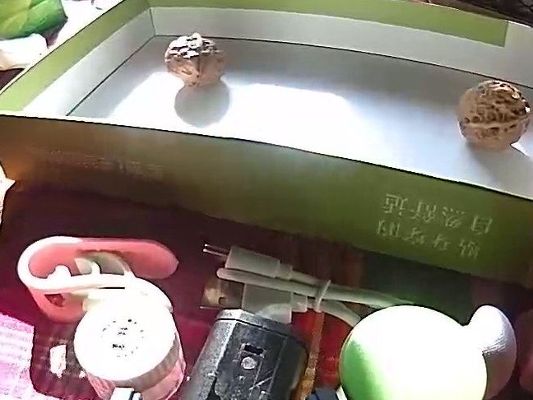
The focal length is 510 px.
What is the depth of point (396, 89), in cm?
22.0
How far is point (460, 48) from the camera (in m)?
0.22
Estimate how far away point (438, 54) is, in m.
0.23
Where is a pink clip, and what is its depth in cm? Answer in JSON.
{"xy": [50, 263], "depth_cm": 15.2}
